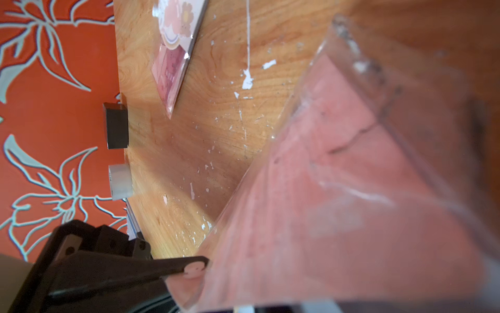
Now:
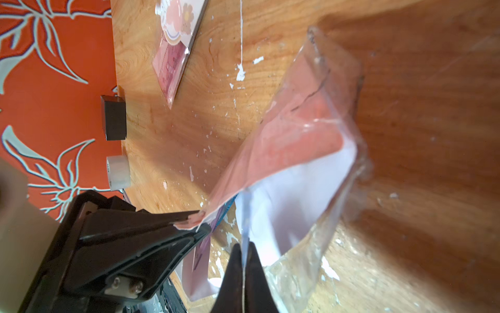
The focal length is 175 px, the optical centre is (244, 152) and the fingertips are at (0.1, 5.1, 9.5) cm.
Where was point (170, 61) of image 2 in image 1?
[169, 68]
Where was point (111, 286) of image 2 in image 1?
out of view
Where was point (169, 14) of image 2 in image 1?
[167, 15]
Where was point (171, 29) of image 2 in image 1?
[169, 32]
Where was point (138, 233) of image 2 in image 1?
[121, 289]
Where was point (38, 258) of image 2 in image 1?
out of view
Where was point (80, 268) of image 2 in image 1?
out of view
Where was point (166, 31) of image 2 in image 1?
[164, 34]
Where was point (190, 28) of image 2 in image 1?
[190, 30]
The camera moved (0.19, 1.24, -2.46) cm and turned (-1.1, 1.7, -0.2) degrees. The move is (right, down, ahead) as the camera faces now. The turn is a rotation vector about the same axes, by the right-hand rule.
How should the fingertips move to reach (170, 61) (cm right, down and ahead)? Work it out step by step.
Same point in image 1: (169, 68)
Lens distortion: small
Corrected for the turn = (169, 68) rotated by (1.1, -1.7, 0.2) degrees = (162, 62)
Disparity in x = 162 − 170 = -8 px, too small to triangulate
Estimated depth ≈ 22.5 cm
Right of the camera ≈ -9.6 cm
Down from the camera ≈ -10.8 cm
From the fingertips = (right, down, depth) − fingertips = (-9.6, -10.8, 22.5) − (0.1, 5.1, 9.5) = (-9.7, -15.9, 13.0) cm
If I closed now, would that point be between the fingertips? no
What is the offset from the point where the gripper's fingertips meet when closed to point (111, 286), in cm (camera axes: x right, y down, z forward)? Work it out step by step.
Same point in image 1: out of view, so can't triangulate
Estimated depth ≈ 11.2 cm
Right of the camera ≈ -8.5 cm
Down from the camera ≈ 8.0 cm
From the fingertips = (right, down, depth) − fingertips = (-8.5, 8.0, 11.2) − (0.1, 5.1, 9.5) = (-8.6, 2.9, 1.7) cm
If I closed now, would that point be between the fingertips? no
